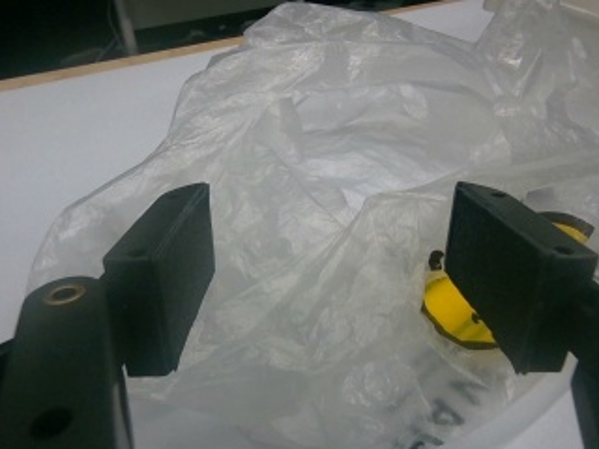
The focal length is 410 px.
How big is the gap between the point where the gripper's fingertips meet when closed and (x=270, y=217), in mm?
45

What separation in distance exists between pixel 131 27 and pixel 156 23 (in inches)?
3.84

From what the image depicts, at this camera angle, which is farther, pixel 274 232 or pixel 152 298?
pixel 274 232

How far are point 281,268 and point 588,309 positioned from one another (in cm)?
8.4

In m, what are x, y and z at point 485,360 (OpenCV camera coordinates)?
(0.085, 0.062, 0.183)

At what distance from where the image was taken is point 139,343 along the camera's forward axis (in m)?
0.075

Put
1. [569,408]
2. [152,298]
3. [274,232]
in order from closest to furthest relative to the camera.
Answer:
[152,298]
[274,232]
[569,408]

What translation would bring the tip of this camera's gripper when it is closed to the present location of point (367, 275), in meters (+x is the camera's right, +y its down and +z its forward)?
(0.015, 0.020, 0.018)

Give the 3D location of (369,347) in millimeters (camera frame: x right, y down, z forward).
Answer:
(20, 35, 117)

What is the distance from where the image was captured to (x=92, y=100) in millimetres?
345

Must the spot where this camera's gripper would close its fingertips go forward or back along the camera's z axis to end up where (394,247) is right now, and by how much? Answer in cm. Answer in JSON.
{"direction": "forward", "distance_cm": 2.2}

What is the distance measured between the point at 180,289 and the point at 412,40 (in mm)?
192

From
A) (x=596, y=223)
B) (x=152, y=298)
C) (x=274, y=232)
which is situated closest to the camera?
(x=152, y=298)

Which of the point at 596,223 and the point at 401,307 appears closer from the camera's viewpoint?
the point at 401,307

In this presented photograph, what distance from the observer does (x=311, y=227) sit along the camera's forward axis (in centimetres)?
14.2

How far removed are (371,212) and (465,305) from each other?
104mm

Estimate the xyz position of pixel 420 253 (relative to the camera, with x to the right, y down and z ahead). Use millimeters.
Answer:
(39, 9, 132)

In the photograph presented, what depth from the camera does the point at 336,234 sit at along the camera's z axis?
13.5 centimetres

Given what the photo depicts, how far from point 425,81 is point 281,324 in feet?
0.483

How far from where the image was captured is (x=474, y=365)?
0.182m

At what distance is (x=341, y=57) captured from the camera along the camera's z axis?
190 mm

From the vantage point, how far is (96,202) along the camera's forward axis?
137 millimetres

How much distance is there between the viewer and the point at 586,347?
2.67 inches

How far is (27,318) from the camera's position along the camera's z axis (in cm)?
6.4

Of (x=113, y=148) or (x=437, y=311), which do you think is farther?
(x=113, y=148)

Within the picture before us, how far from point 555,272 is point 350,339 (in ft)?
0.198

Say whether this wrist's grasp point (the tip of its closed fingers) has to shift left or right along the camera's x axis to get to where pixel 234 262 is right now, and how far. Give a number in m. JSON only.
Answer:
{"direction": "left", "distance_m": 0.028}
